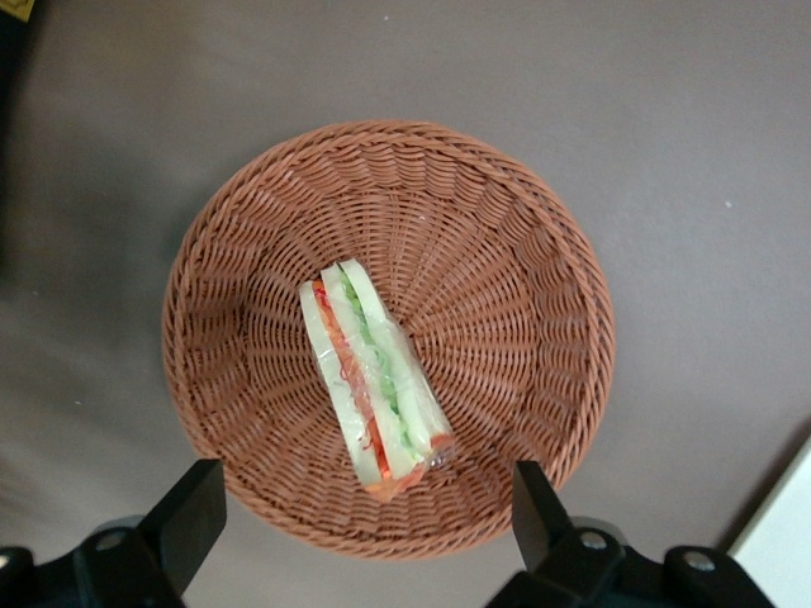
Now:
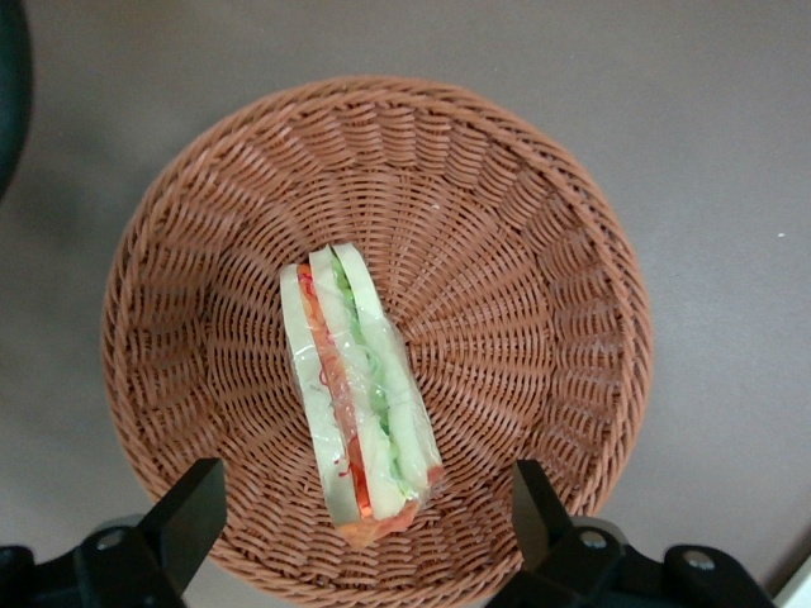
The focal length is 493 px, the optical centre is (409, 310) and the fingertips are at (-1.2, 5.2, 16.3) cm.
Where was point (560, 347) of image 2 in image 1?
[542, 324]
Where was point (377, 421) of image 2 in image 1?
[388, 405]
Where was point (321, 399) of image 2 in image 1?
[343, 392]
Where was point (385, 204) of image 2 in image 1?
[379, 221]
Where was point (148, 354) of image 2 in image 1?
[202, 367]
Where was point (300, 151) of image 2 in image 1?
[303, 187]
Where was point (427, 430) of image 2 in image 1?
[431, 406]
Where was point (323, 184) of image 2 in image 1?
[325, 209]
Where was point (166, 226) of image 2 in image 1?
[203, 263]
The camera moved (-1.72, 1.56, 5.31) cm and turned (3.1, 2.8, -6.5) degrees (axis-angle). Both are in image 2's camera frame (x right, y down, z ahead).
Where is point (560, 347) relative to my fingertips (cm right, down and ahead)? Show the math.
Same point in image 1: (542, 324)
Lens distortion: small
Without the rotation = (542, 324) rotated by (-3.1, -2.8, 6.5) degrees = (513, 364)
Disparity in x = 513 - 560 = -47 px
Pixels from centre = 513 - 409 = 104 px
Depth = (focal length * move right - pixels from centre * move ahead) / disparity = (493 * (-1.72) - 104 * 5.31) / (-47) = (-847.96 - 552.24) / (-47) = -1400.2 / (-47) = 29.8 cm
Right of the camera = (x - centre x) * depth / focal length = (560 - 409) * 29.8 / 493 = 9.1 cm
Down from the camera = (y - centre y) * depth / focal length = (347 - 310) * 29.8 / 493 = 2.2 cm
From the fingertips = (right, down, depth) - fingertips = (9.1, 2.2, 29.8) - (-1.2, 5.2, 16.3) = (10.3, -3.0, 13.5) cm
Between the fingers? no
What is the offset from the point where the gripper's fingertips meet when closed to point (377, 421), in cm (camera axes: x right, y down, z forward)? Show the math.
Same point in image 1: (388, 405)
Lens distortion: small
Without the rotation = (388, 405) rotated by (-3.1, -2.8, 6.5) degrees = (351, 429)
Disparity in x = 351 - 377 = -26 px
Pixels from centre = 351 - 409 = -58 px
Depth = (focal length * move right - pixels from centre * move ahead) / disparity = (493 * (-1.72) - (-58) * 5.31) / (-26) = (-847.96 - (-307.98)) / (-26) = -539.98 / (-26) = 20.8 cm
Right of the camera = (x - centre x) * depth / focal length = (377 - 409) * 20.8 / 493 = -1.4 cm
Down from the camera = (y - centre y) * depth / focal length = (421 - 310) * 20.8 / 493 = 4.7 cm
From the fingertips = (right, down, depth) - fingertips = (-1.4, 4.7, 20.8) - (-1.2, 5.2, 16.3) = (-0.2, -0.5, 4.5) cm
Between the fingers? no
